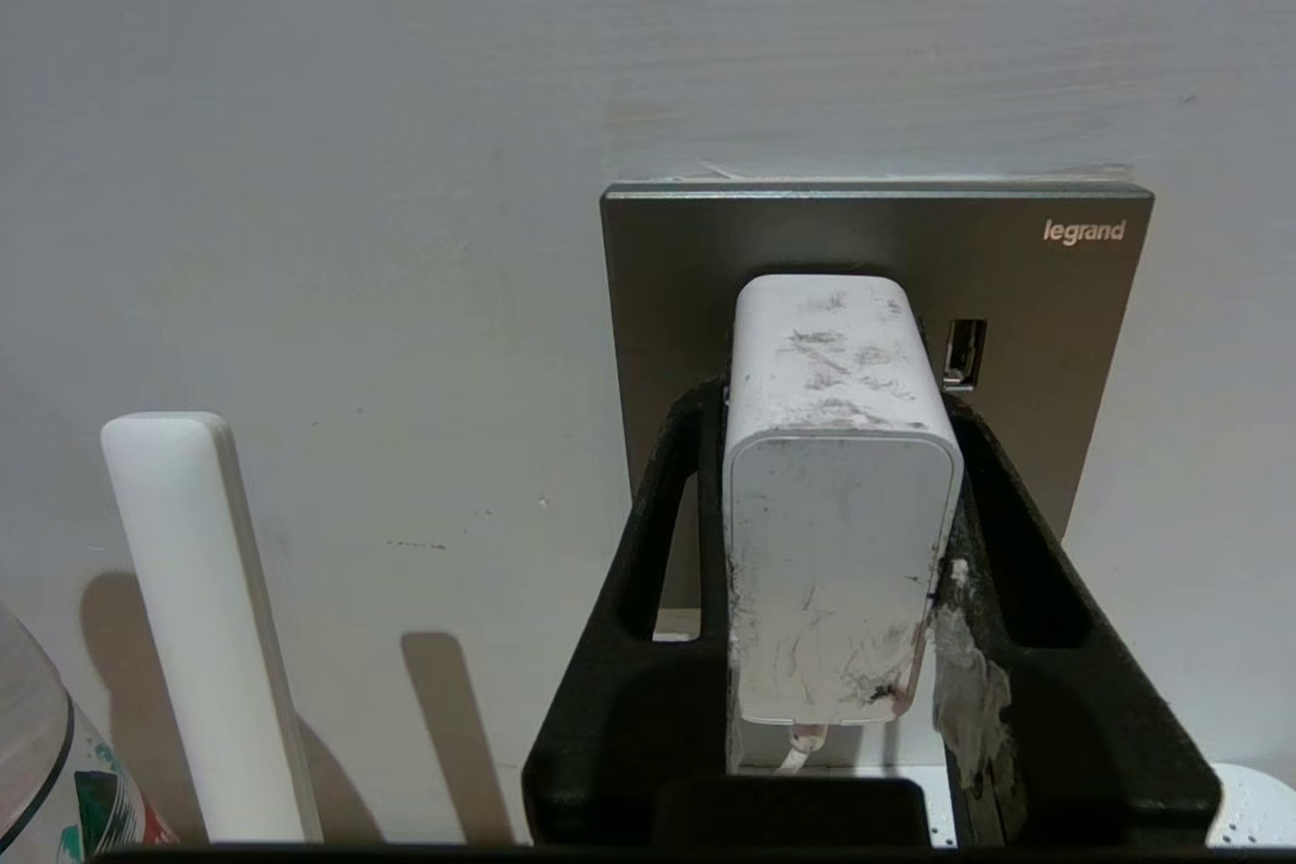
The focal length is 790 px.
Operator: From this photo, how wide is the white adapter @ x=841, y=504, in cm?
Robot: 3.0
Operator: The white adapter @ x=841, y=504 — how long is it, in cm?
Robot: 7.1
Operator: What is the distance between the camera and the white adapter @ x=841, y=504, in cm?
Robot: 10.1
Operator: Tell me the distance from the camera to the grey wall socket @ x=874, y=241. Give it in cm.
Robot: 12.0
